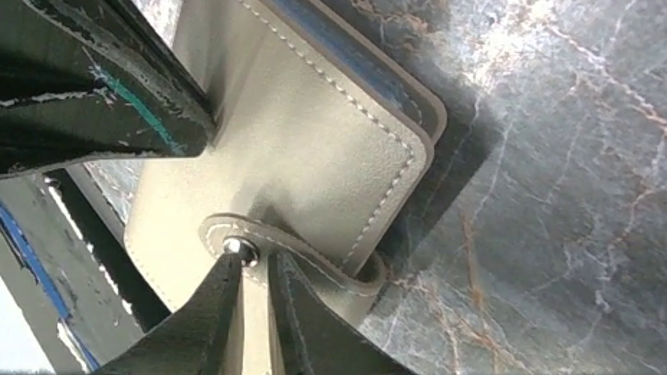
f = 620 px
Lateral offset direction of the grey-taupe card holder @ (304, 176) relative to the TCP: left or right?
right

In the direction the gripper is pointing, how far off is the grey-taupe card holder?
1.0 centimetres

